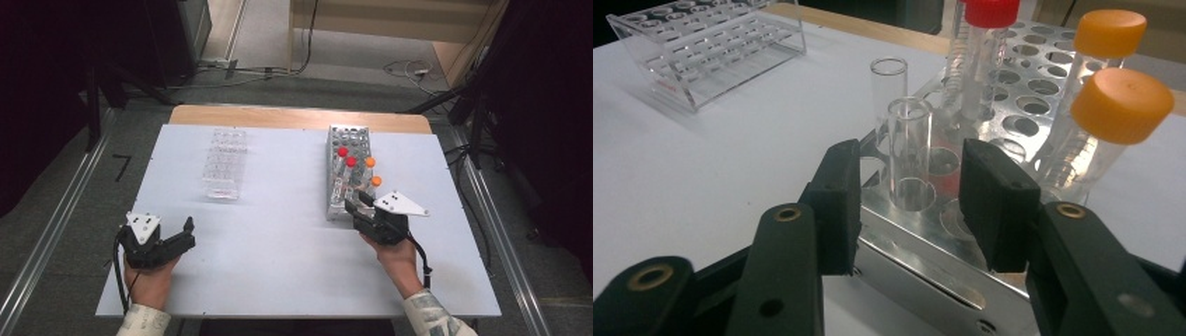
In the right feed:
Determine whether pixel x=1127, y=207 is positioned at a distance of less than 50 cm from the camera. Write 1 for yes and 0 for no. 1
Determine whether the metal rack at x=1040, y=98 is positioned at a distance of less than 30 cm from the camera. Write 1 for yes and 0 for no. 1
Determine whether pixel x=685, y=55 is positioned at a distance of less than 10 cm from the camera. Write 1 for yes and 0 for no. 0
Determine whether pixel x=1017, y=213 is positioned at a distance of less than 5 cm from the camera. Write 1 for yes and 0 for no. 0
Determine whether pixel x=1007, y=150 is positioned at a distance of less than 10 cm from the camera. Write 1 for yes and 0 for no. 0
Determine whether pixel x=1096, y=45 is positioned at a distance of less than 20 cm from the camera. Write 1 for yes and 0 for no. 1
